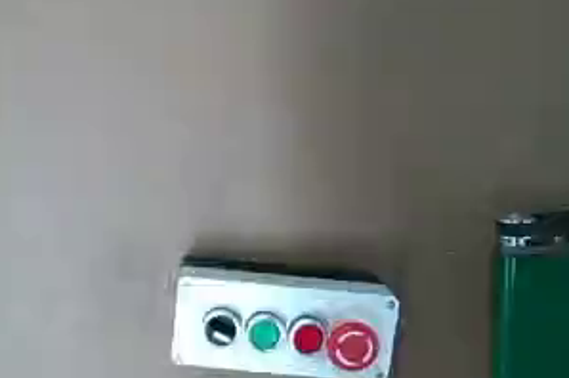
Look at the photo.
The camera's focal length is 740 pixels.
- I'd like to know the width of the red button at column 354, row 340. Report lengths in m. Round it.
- 0.04 m
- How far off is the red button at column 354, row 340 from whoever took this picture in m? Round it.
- 0.55 m
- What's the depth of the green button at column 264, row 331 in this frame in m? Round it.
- 0.56 m
